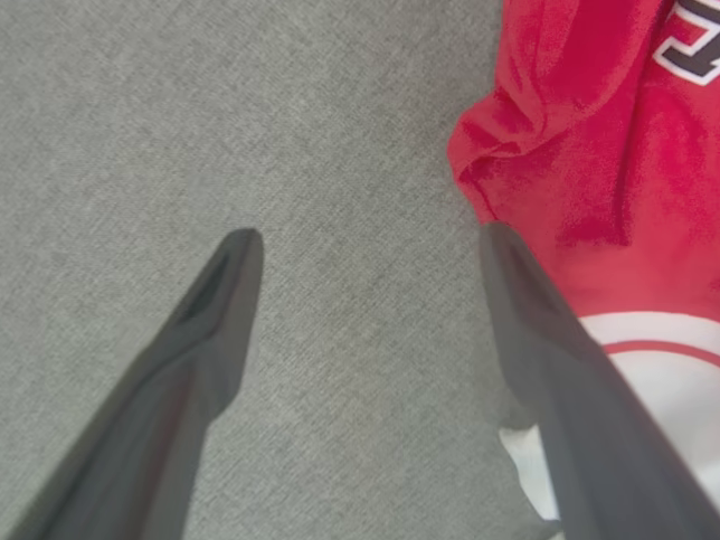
### Depth ordering question: point <37, 5> in front of point <605, 215> relative to the camera?
[a] No [b] Yes
a

### distance camera point <67, 97>
[a] 844mm [b] 105mm [c] 421mm [d] 210mm
d

### What is the depth value of point <77, 36>?
[a] 99mm [b] 24mm [c] 48mm [d] 204mm
d

### How far is point <102, 250> from point <518, 338>?
[a] 288mm [b] 185mm
b

### Point <518, 338> vs point <625, 183>: is the first one farther from the camera?
[a] Yes [b] No
b

### what depth is point <102, 250> at
[a] 1065mm [b] 371mm [c] 219mm [d] 629mm
c

### Report the point-to-point distance between point <67, 97> and point <77, 36>.
24mm

